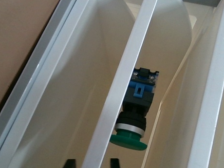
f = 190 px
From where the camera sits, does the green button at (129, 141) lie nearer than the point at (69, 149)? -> Yes
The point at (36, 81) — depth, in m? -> Roughly 0.15 m
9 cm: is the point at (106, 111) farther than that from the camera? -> Yes
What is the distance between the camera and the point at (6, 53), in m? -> Roughly 0.14 m
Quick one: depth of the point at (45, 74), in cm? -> Roughly 16 cm
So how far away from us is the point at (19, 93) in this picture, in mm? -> Roughly 148 mm
